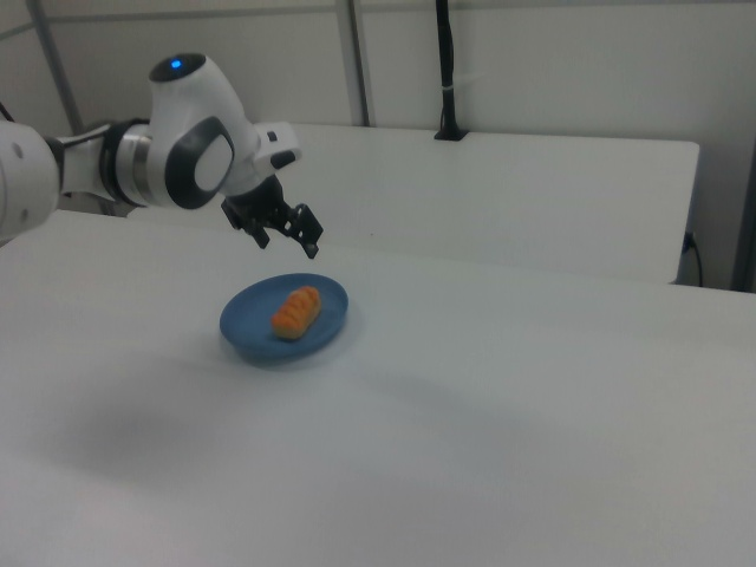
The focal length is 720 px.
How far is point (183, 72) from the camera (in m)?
0.812
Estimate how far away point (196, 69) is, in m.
0.816
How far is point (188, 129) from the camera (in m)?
0.811
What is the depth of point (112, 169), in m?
0.825
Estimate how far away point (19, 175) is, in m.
0.606
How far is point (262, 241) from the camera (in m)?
1.108
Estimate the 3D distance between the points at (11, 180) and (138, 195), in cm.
23.5
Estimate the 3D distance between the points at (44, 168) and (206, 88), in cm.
24.8
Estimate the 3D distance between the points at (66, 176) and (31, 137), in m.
0.171
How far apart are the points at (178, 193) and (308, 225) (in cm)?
23.4
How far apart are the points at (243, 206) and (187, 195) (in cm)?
15.5
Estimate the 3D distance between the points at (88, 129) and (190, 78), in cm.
15.0
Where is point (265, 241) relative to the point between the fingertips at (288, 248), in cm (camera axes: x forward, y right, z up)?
1.6, -3.9, 1.2
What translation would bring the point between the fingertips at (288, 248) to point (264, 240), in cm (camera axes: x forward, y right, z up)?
1.3, -4.0, 1.3
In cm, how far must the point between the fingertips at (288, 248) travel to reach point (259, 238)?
4.8
